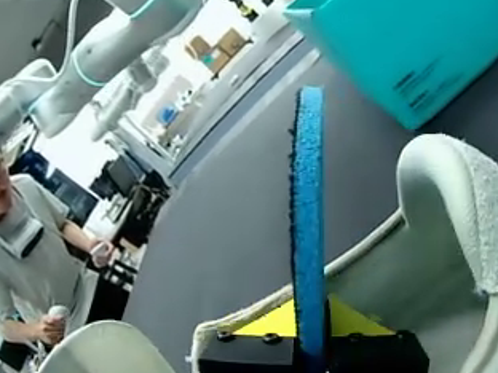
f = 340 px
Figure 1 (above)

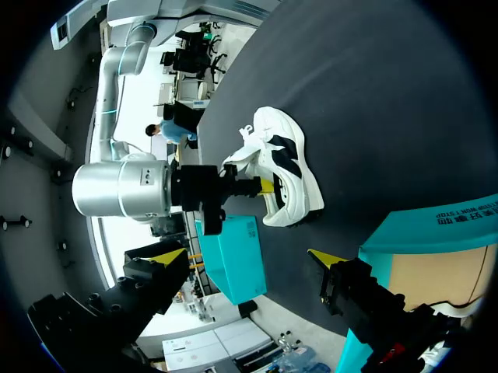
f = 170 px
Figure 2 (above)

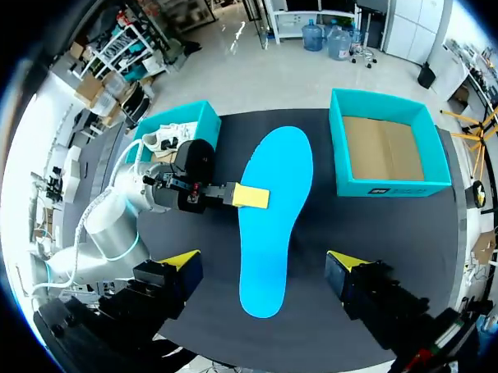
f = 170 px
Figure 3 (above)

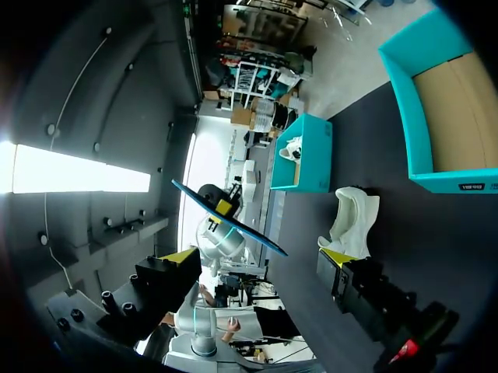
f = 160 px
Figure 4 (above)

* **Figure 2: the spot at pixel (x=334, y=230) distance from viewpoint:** 286 mm
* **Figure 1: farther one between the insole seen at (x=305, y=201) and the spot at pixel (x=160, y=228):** the spot at pixel (x=160, y=228)
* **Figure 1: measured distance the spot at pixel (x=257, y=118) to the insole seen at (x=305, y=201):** 699 mm
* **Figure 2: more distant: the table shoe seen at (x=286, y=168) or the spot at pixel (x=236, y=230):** the spot at pixel (x=236, y=230)
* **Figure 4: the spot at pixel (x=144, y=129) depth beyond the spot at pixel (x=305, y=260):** 2279 mm
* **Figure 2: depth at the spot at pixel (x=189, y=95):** 3095 mm
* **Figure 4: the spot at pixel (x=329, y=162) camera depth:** 595 mm
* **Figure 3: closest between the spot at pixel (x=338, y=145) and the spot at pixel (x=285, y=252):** the spot at pixel (x=285, y=252)
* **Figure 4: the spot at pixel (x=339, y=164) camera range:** 542 mm
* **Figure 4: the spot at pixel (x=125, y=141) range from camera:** 2359 mm
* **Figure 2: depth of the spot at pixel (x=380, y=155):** 192 mm
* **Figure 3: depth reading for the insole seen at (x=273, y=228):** 193 mm
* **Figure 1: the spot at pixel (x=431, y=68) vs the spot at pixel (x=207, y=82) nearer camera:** the spot at pixel (x=431, y=68)
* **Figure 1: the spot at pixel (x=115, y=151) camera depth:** 2164 mm
